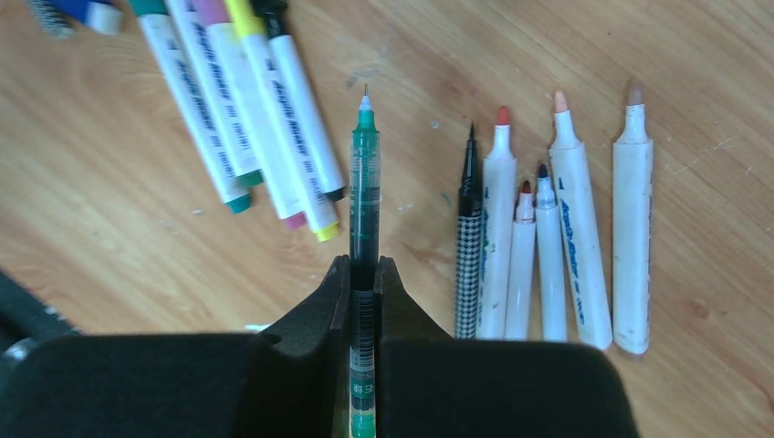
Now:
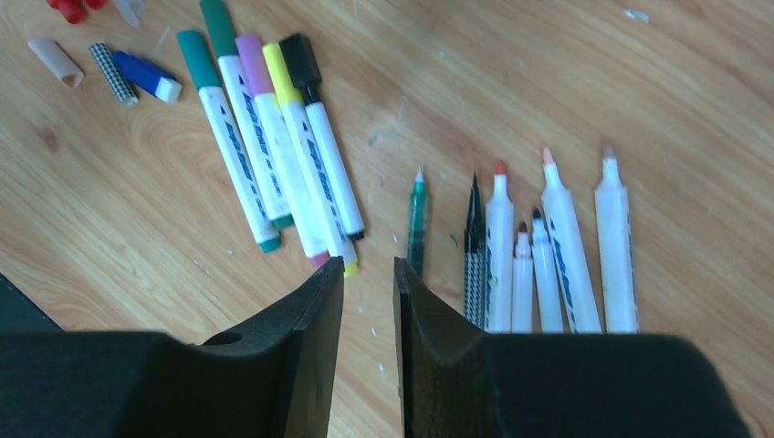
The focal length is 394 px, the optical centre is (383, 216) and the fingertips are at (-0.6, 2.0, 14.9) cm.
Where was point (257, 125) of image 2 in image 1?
[214, 63]
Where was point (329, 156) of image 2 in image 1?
[301, 102]
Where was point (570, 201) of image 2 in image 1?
[584, 157]
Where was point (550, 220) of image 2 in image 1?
[559, 179]
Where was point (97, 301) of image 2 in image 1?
[61, 262]
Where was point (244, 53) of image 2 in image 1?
out of view
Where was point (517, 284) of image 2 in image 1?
[516, 250]
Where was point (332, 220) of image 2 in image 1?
[307, 177]
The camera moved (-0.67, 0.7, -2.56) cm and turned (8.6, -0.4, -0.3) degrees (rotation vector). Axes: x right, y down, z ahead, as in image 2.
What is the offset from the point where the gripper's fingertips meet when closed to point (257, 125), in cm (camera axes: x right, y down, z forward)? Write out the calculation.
Match in image 1: (214, 63)
Lens distortion: small
Corrected for the turn = (214, 63) rotated by (-8.6, 0.4, 0.3) degrees = (225, 127)
Disparity in x = 225 - 257 = -32 px
Pixels from centre = 225 - 383 = -158 px
Depth = (focal length * move right - pixels from centre * move ahead) / disparity = (394 * (-0.67) - (-158) * (-2.56)) / (-32) = (-263.98 - 404.48) / (-32) = -668.46 / (-32) = 20.9 cm
Right of the camera = (x - centre x) * depth / focal length = (257 - 383) * 20.9 / 394 = -6.7 cm
Down from the camera = (y - centre y) * depth / focal length = (125 - 216) * 20.9 / 394 = -4.8 cm
From the fingertips = (right, down, depth) - fingertips = (-6.7, -4.8, 20.9) - (-0.6, 2.0, 14.9) = (-6.1, -6.8, 6.0) cm
Is that point where the fingertips would close? no
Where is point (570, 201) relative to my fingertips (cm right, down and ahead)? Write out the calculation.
Match in image 1: (584, 157)
Lens distortion: small
Corrected for the turn = (584, 157) rotated by (-8.6, 0.4, 0.3) degrees = (585, 218)
Disparity in y = 218 - 201 = 17 px
Pixels from centre = 218 - 216 = 2 px
Depth = (focal length * move down - pixels from centre * move ahead) / disparity = (394 * 0.7 - 2 * (-2.56)) / 17 = (275.8 - (-5.12)) / 17 = 280.92 / 17 = 16.5 cm
Right of the camera = (x - centre x) * depth / focal length = (570 - 383) * 16.5 / 394 = 7.8 cm
Down from the camera = (y - centre y) * depth / focal length = (201 - 216) * 16.5 / 394 = -0.6 cm
From the fingertips = (right, down, depth) - fingertips = (7.8, -0.6, 16.5) - (-0.6, 2.0, 14.9) = (8.4, -2.6, 1.6) cm
Is that point where the fingertips would close? no
